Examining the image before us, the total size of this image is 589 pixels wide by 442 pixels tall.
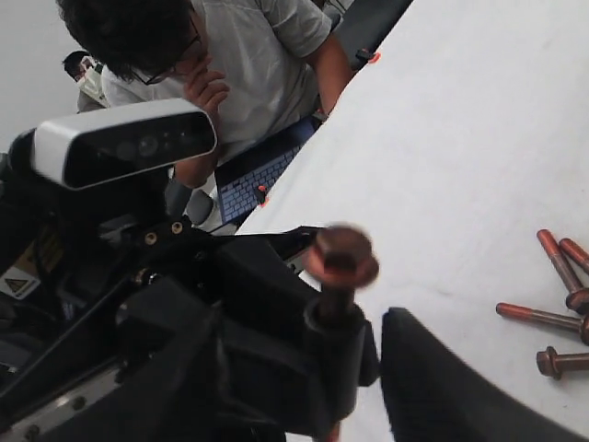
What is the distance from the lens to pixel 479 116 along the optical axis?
48.0cm

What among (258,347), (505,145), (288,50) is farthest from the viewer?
(288,50)

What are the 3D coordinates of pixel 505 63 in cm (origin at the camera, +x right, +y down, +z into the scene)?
(22.4, -15.0, 49.7)

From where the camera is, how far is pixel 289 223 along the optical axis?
0.648 meters

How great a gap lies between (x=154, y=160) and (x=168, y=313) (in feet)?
0.210

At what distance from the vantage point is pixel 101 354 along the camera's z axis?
150 millimetres

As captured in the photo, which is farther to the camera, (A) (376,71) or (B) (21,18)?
(B) (21,18)

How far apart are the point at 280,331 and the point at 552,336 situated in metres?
0.248

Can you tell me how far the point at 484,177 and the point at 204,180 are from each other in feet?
3.162

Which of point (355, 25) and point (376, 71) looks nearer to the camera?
point (376, 71)

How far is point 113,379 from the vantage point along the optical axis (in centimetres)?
14.7

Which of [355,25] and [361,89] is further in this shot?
[355,25]

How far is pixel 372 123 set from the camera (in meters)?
0.630

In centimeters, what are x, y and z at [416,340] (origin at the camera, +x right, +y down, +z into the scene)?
(2.4, 2.9, 9.3)

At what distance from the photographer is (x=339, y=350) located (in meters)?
0.111

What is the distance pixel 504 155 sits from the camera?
1.394 feet

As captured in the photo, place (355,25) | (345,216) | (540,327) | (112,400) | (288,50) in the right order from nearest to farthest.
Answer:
(112,400), (540,327), (345,216), (288,50), (355,25)

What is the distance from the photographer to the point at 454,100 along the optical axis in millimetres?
527

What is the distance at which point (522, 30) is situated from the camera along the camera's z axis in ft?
1.664

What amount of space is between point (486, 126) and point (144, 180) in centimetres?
38.4

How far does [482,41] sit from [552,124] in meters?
0.191

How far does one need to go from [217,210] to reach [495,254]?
0.914 metres

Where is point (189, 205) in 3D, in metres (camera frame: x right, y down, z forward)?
(-0.329, 0.013, 1.339)
